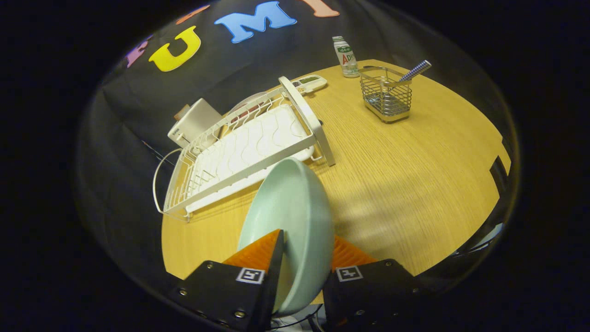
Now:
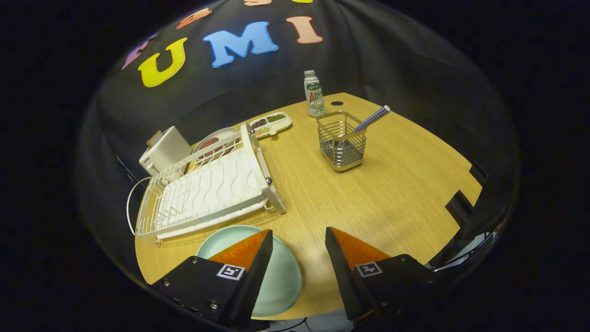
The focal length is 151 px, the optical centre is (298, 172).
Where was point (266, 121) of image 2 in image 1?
[299, 83]
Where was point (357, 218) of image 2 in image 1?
[414, 169]
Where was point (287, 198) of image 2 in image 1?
[335, 149]
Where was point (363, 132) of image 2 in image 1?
[408, 82]
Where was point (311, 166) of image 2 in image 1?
[356, 118]
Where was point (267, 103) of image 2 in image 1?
[295, 71]
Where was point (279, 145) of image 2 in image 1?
[318, 102]
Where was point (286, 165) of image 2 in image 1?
[328, 119]
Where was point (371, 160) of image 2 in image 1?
[418, 114]
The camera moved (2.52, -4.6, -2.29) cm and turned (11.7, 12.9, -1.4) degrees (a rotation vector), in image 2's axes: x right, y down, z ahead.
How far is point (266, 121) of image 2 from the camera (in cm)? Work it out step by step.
In image 1: (299, 83)
Lens distortion: too large to triangulate
Estimated depth: about 52.6 cm
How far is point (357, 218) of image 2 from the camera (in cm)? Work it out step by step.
In image 1: (414, 169)
Lens distortion: too large to triangulate
Estimated depth: about 20.9 cm
